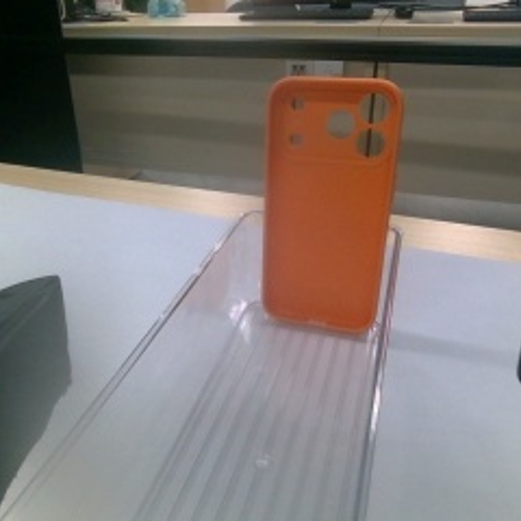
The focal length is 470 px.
What would the phone case measure tip to tip in cm? Answer in a sentence. Measured along its longest side, the phone case is about 15.4 centimeters.
How wide must the gripper open to fit around the phone case in cm? Answer in a sentence. The physical width of the phone case comes out to 7.5 centimeters.
Distance between the tray located at (278,424) and the phone case located at (331,205) please
[cm] Answer in a sentence. A string stretched from the tray to the phone case would measure 12.9 centimeters.
What's the distance from my viewpoint to the tray in cm? Answer in a sentence. Along the camera's viewing axis, the tray is 24.9 centimeters out.
